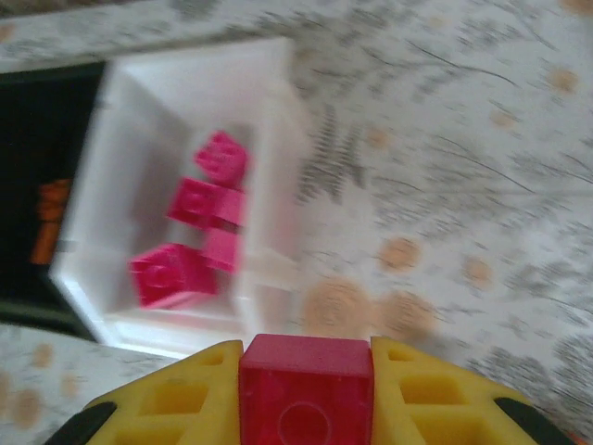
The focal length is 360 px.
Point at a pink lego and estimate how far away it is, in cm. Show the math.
Location: (223, 157)
Endpoints: (205, 143), (242, 178)
Size in the image = √((242 - 205)² + (178 - 143)²) = 51 px
Physical size ≈ 3.7 cm
Distance from the camera = focal length × physical size / size in the image = 360 × 3.7 / 51 = 26.1 cm
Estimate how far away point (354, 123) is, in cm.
25.7
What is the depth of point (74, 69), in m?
0.241
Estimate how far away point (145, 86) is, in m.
0.238
